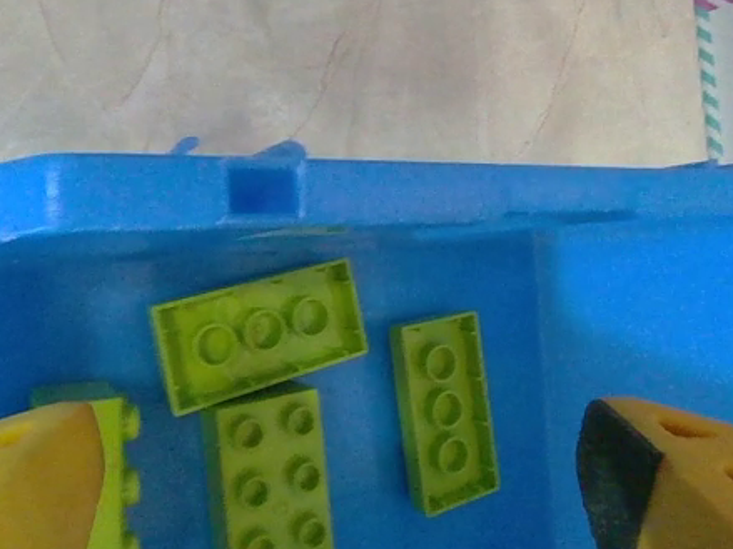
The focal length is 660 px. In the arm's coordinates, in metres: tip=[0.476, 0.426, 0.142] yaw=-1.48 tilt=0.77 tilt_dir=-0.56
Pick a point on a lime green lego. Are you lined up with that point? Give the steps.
Lime green lego: at (234, 341)
Spot straight below the gripper: (140, 356)
Gap right in the image ≈ 0.024 m
Gap up in the image ≈ 0.005 m
Image right, in the arm's axes = (cos(yaw), sin(yaw)) = (cos(-1.48), sin(-1.48)) = (0.091, -0.996)
Image up, in the arm's axes = (-sin(yaw), cos(yaw)) = (0.996, 0.091)
Move = gap right × image right + gap up × image up = 0.024 × (0.091, -0.996) + 0.005 × (0.996, 0.091) = (0.007, -0.023) m
New position = tip + move = (0.476, 0.426) + (0.007, -0.023) = (0.483, 0.403) m
Distance to move = √(0.007² + (-0.023)²) = 0.024 m
Lined up (within 0.02 m)? 0.024 ≥ 0.02, so no
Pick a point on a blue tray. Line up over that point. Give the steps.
Blue tray: at (698, 289)
Spot straight below the gripper: (140, 356)
Gap right in the image ≈ 0.152 m
Gap up in the image ≈ 0.018 m
Image right, in the arm's axes = (cos(yaw), sin(yaw)) = (cos(-1.48), sin(-1.48)) = (0.091, -0.996)
Image up, in the arm's axes = (-sin(yaw), cos(yaw)) = (0.996, 0.091)
Move = gap right × image right + gap up × image up = 0.152 × (0.091, -0.996) + 0.018 × (0.996, 0.091) = (0.032, -0.150) m
New position = tip + move = (0.476, 0.426) + (0.032, -0.150) = (0.508, 0.276) m
Distance to move = √(0.032² + (-0.150)²) = 0.153 m
Lined up before moving (within 0.02 m)? 0.153 ≥ 0.02, so no
